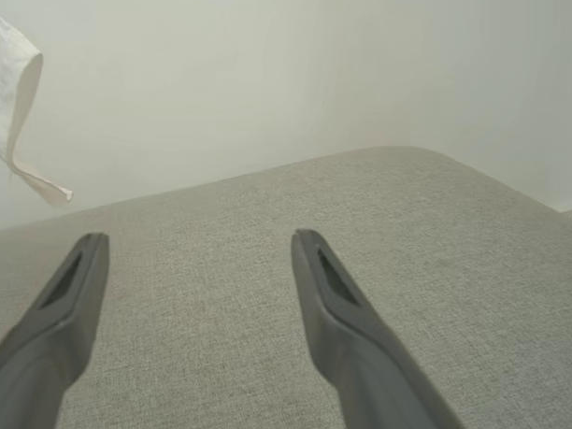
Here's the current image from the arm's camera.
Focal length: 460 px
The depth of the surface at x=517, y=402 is 24 cm.
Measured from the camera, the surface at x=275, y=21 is 61 cm away.
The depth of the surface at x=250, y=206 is 42 cm.
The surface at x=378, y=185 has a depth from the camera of 45 cm.
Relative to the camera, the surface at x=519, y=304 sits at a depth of 30 cm.
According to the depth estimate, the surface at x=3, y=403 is 6 cm from the camera.
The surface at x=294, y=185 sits 46 cm from the camera.
